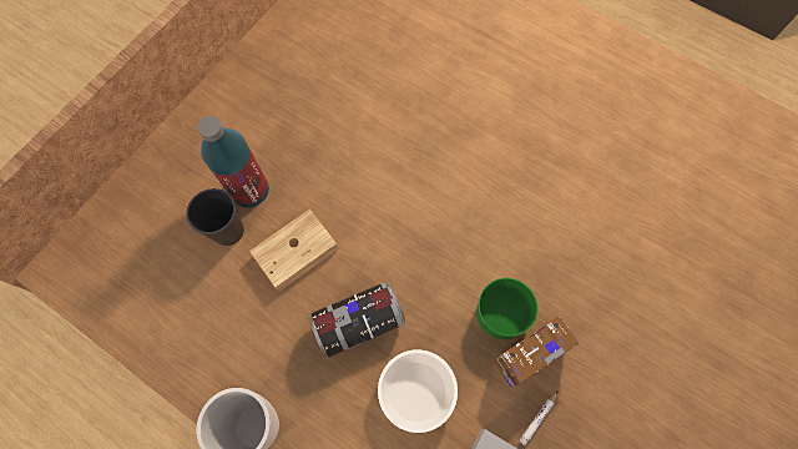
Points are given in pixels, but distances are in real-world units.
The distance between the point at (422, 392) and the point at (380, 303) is 14cm.
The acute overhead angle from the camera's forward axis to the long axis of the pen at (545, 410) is 41 deg.
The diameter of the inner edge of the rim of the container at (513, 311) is 8cm.
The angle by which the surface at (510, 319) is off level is 0 deg.
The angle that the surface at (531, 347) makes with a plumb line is 90 deg.
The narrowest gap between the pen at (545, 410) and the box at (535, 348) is 4cm.
